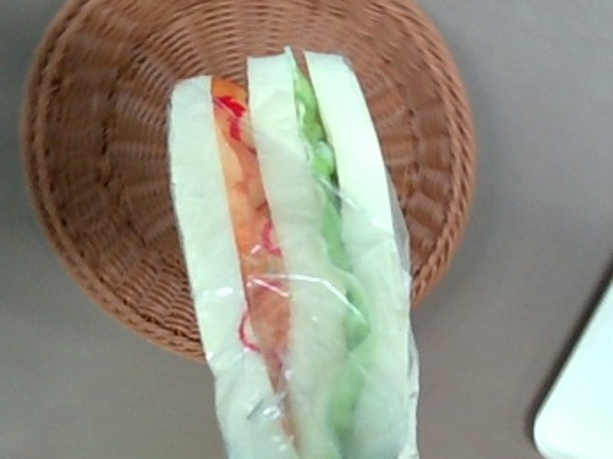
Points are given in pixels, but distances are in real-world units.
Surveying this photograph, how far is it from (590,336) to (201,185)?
0.45 metres

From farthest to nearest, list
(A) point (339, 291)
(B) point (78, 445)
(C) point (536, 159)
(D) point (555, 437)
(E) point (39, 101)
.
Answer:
(B) point (78, 445) > (D) point (555, 437) > (C) point (536, 159) > (E) point (39, 101) > (A) point (339, 291)

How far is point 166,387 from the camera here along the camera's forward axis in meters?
0.57

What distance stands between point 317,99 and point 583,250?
0.40 m

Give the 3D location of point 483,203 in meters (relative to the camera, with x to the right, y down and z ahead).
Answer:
(0.132, -0.020, 0.498)

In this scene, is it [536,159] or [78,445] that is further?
[78,445]

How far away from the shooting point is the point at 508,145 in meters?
0.48

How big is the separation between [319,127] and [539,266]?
0.40 metres

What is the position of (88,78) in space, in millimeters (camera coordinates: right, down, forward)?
(-141, -100, 469)

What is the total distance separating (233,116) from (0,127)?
412mm

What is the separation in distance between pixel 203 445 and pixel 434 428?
0.19 metres

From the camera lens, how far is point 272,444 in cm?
12.6

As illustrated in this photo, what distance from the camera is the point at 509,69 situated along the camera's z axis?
46.5 centimetres

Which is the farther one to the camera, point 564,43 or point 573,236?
point 573,236

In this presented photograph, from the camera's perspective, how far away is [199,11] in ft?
1.53

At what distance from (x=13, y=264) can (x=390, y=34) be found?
33.3 centimetres

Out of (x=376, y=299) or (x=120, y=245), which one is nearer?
(x=376, y=299)

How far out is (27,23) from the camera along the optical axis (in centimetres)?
49.1

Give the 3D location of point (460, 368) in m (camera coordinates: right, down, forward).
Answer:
(0.125, 0.112, 0.542)

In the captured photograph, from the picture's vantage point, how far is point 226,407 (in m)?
0.13

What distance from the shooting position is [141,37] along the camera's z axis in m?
0.47

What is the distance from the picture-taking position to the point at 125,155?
502mm

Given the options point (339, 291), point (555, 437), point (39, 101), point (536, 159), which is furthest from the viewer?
point (555, 437)
